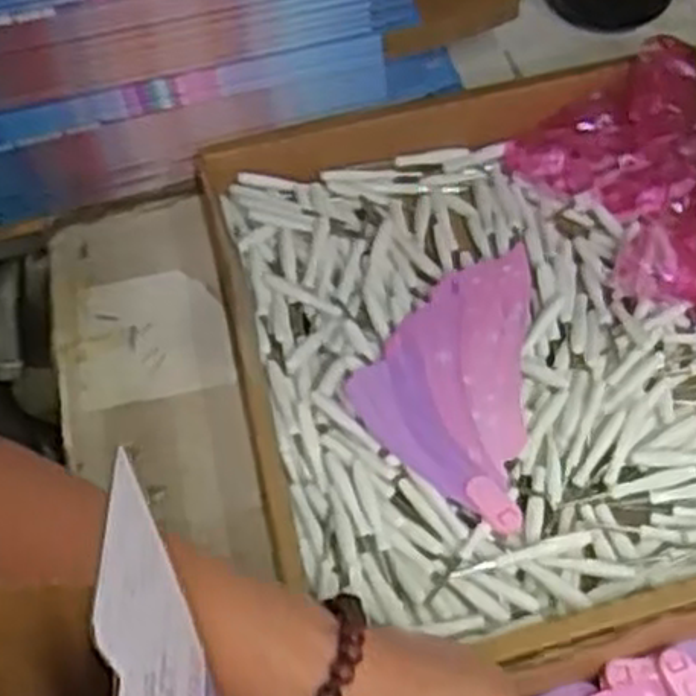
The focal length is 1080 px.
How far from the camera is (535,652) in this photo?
50.0 cm

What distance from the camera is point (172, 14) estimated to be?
67.2 centimetres

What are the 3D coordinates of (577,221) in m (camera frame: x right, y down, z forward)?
(0.154, -0.084, 0.708)

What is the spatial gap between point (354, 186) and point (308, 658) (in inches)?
16.08

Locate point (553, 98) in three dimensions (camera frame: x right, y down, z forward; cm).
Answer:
(14.2, -17.2, 73.2)

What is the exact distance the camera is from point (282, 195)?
28.68 inches

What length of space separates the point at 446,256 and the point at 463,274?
36mm

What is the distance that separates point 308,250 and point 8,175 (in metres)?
0.207

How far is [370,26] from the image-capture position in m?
0.714

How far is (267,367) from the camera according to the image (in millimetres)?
641

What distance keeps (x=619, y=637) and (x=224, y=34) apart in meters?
0.435

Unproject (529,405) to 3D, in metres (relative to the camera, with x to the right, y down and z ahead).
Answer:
(0.105, 0.033, 0.614)

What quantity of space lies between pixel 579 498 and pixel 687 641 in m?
0.102

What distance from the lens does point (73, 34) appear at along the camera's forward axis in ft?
2.203

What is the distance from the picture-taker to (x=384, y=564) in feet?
1.849

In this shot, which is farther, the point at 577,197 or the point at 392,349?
the point at 577,197

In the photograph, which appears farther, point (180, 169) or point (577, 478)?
point (180, 169)

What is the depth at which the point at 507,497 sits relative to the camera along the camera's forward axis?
572 mm

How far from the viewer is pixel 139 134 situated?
2.430 feet

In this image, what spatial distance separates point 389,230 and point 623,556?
0.262m

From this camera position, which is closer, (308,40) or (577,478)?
(577,478)
